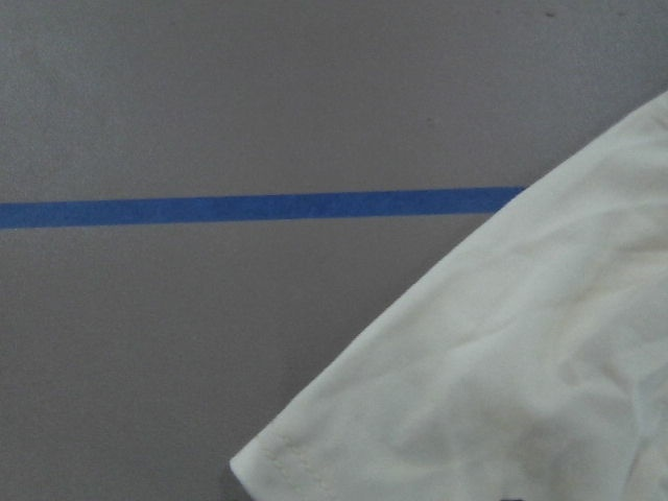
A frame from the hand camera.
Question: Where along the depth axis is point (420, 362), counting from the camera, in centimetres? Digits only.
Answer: 15.5

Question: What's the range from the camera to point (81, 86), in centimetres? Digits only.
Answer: 19.1

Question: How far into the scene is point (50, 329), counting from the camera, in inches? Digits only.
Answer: 6.5

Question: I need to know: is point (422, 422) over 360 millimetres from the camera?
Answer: No

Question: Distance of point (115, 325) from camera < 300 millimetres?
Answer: Yes

